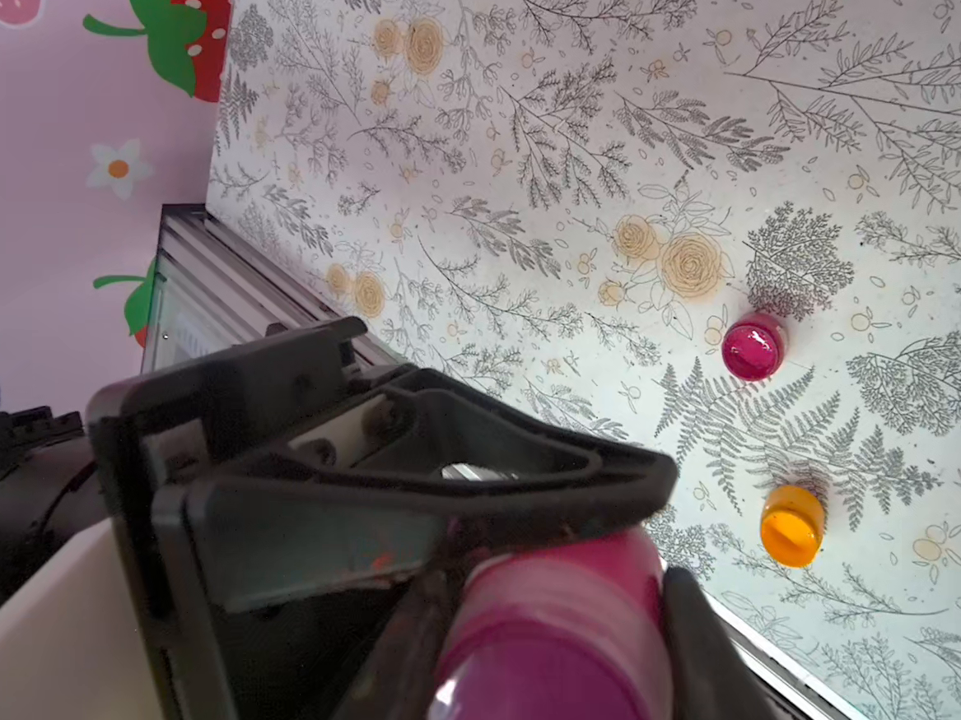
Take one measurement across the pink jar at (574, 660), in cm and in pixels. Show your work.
Physical size ≈ 3.2 cm
Endpoints: (439, 660), (669, 660)
Size in pixels = 669 − 439 = 230 px
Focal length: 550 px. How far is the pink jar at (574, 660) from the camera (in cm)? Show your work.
Depth = focal length × physical size / size in pixels = 550 × 3.2 / 230 = 7.7 cm
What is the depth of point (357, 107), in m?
0.478
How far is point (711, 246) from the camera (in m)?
0.345
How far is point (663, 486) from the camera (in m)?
0.100
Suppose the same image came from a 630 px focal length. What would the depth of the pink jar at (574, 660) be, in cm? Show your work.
Depth = focal length × physical size / size in pixels = 630 × 3.2 / 230 = 8.8 cm
